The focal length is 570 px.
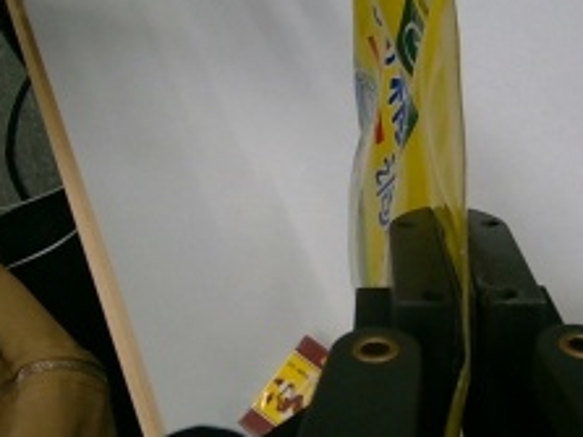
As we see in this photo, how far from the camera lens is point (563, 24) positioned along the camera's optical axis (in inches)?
16.30

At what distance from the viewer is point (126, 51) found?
1.452 feet

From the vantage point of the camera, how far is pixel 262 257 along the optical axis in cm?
37.0

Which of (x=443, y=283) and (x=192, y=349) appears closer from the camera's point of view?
(x=443, y=283)

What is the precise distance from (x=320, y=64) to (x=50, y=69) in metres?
0.19

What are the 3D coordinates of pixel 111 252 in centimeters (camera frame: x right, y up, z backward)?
(-11.1, -2.1, -38.6)

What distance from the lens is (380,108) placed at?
0.15m

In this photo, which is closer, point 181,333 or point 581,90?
point 181,333

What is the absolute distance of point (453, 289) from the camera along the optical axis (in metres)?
0.08

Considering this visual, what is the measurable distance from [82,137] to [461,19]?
28.9 cm

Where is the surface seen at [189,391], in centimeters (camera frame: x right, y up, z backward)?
(-5.7, -10.0, -34.4)

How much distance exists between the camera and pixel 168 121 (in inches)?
16.37

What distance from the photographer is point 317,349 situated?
320mm

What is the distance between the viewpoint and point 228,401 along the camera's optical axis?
339 mm

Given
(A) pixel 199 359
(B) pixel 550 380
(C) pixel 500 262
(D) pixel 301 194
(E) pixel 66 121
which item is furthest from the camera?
(E) pixel 66 121

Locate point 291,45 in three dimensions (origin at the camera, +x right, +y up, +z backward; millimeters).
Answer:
(1, 129, -429)

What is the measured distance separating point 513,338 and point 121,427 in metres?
0.41

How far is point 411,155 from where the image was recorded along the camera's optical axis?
12.5 cm

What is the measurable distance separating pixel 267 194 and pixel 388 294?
299 millimetres

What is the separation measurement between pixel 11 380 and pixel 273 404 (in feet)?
0.57

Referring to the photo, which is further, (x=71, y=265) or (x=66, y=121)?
(x=71, y=265)

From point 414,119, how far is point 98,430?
353 mm

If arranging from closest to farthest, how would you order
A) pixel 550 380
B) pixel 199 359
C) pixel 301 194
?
1. pixel 550 380
2. pixel 199 359
3. pixel 301 194
